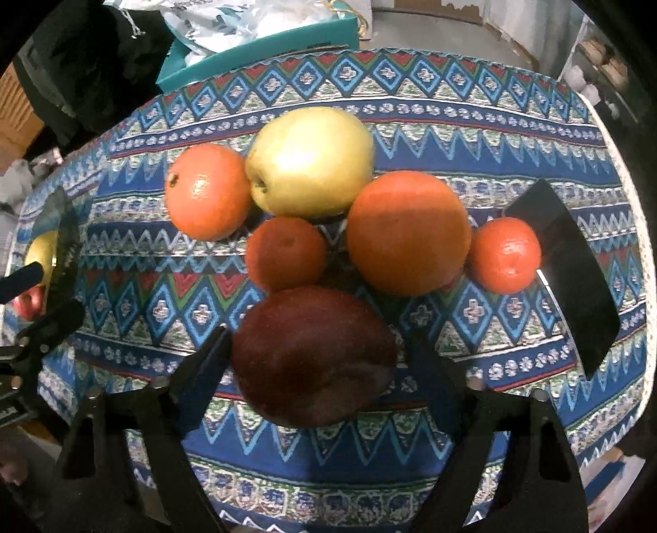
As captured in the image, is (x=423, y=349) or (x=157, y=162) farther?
(x=157, y=162)

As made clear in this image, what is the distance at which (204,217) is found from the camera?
0.13 m

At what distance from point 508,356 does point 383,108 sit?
209 millimetres

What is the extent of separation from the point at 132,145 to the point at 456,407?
324mm

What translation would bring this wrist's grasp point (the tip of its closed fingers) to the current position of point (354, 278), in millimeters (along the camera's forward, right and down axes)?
(26, 22, -29)

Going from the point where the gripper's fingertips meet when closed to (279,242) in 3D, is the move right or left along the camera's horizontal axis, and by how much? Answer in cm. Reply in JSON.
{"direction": "left", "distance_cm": 2.0}

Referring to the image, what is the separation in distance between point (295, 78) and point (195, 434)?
0.984 feet

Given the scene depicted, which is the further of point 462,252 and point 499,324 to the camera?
point 499,324

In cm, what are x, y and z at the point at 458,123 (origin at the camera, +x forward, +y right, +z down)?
(16.7, 12.0, -12.1)

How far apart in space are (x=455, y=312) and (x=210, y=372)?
139 millimetres

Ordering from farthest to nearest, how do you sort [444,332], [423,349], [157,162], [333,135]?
[157,162] → [444,332] → [333,135] → [423,349]

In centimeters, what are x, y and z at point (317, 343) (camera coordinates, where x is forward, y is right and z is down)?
(8.6, 0.0, 2.8)

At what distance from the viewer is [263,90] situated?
0.632ft

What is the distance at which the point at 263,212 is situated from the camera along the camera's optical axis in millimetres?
173

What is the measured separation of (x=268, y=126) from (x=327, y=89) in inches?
4.04

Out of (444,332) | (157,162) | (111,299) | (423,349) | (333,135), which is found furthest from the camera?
(157,162)

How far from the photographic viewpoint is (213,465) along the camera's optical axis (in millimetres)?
118

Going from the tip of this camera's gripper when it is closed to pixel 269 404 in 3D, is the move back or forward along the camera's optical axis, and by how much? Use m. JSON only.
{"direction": "back", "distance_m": 0.040}

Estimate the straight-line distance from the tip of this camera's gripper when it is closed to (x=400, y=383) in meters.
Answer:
0.06

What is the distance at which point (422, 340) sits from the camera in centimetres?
9.6

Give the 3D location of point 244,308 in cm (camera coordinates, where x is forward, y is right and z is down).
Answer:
(16.0, -4.8, 2.8)

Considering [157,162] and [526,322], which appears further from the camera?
[157,162]

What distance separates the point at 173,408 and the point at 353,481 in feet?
0.37

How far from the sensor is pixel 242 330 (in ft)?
0.33

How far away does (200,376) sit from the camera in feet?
0.26

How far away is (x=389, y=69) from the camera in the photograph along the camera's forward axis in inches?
6.82

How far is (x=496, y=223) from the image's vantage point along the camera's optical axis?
117 millimetres
